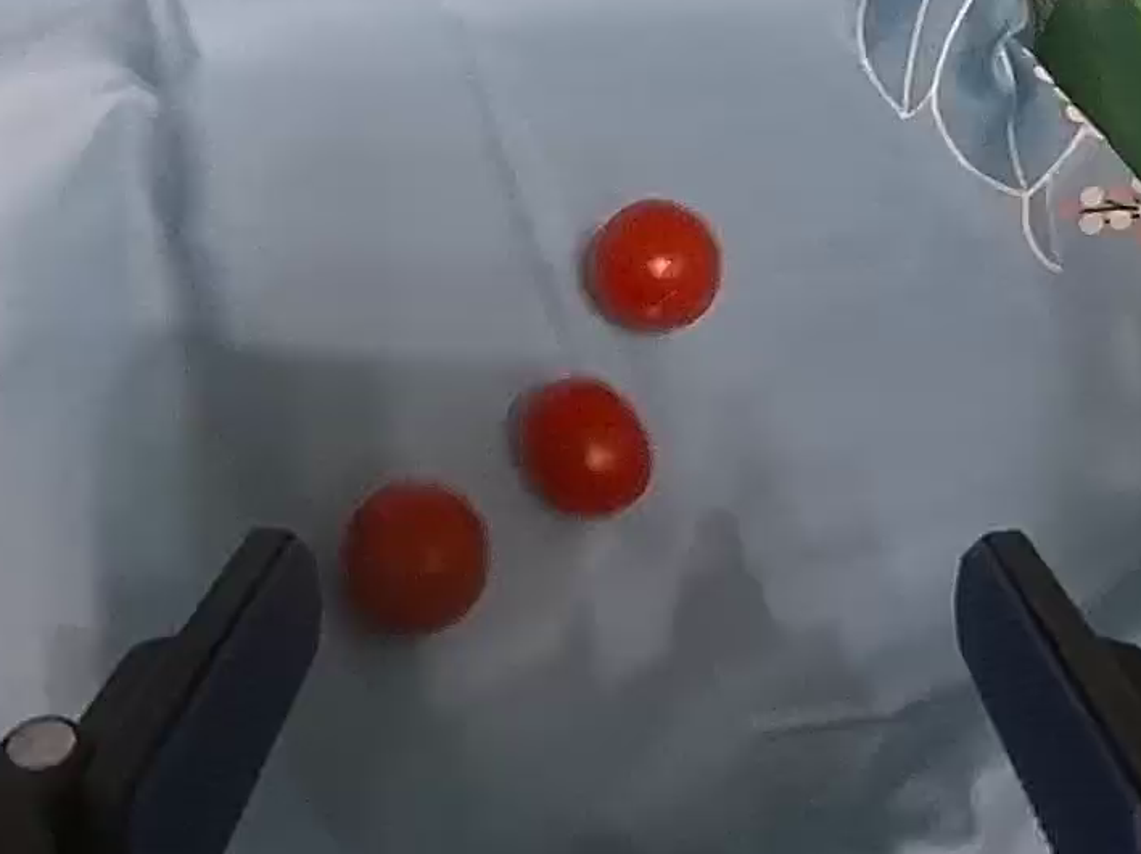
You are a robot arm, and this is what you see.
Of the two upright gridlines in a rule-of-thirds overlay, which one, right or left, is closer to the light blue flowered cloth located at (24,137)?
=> left
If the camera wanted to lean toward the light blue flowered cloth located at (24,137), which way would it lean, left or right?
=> left
